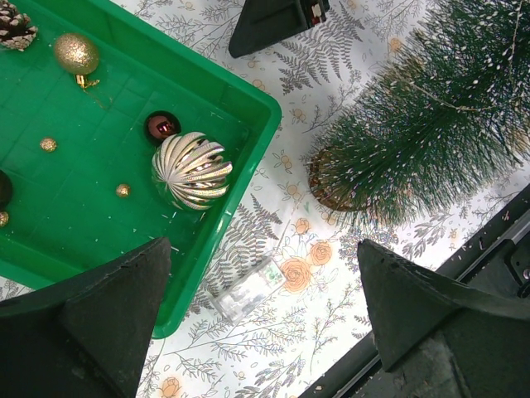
the green tray at (x=70, y=224) less than 30 centimetres from the end effector fingertips
Return a boolean.

true

Operator question: is the tree at (x=436, y=126) to the gripper's left in this view? Return a boolean.

false

Left or right: which way must the jaws travel to line up with the gold ball at (x=76, y=51)?

left

